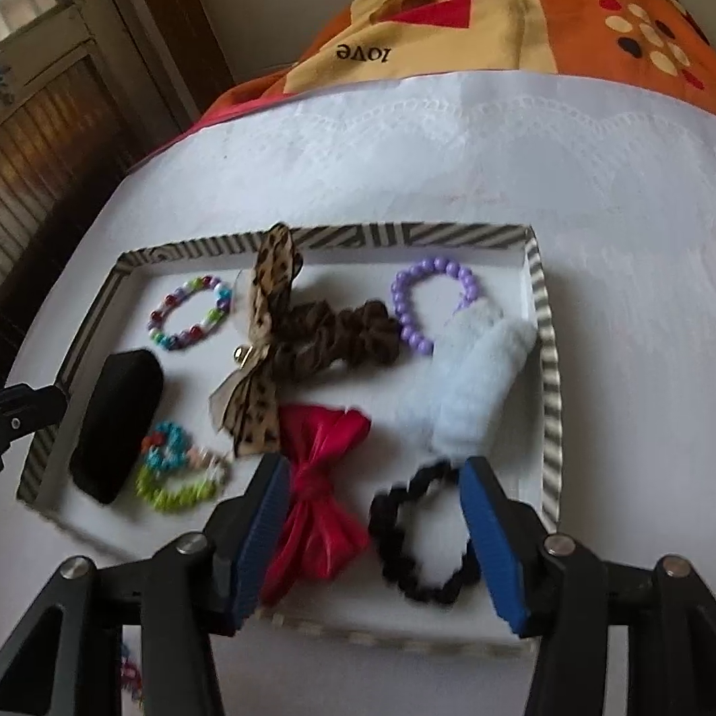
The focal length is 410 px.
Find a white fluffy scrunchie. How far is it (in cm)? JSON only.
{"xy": [450, 415], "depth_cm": 17.9}
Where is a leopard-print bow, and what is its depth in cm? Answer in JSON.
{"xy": [297, 343], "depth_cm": 24.8}
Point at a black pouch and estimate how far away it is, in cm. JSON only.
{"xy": [125, 397], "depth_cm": 22.9}
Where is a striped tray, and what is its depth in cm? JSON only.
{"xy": [349, 263], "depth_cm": 28.4}
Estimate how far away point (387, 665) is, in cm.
15.6
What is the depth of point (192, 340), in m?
0.28
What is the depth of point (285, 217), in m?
0.31
